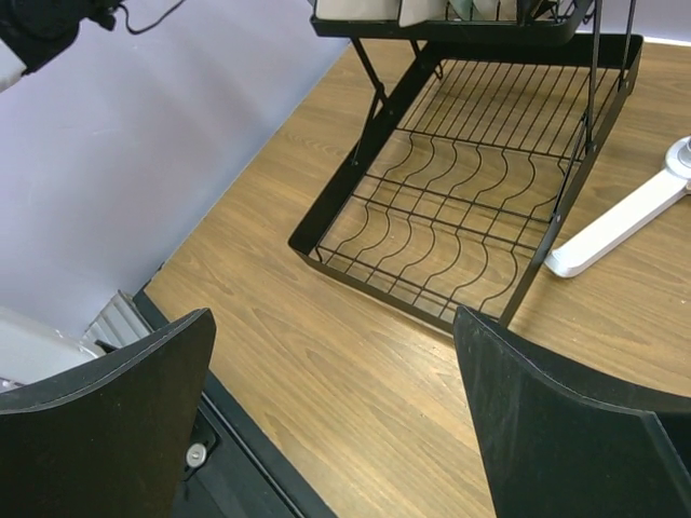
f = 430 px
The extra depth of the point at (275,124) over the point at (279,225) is 16.5 cm.
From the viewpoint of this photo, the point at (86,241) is 70.0 cm away.
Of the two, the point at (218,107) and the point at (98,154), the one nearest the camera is the point at (98,154).
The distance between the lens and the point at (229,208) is 75.9 cm.
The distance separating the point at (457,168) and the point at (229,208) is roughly 40.9 cm.
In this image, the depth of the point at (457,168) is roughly 56.3 cm.
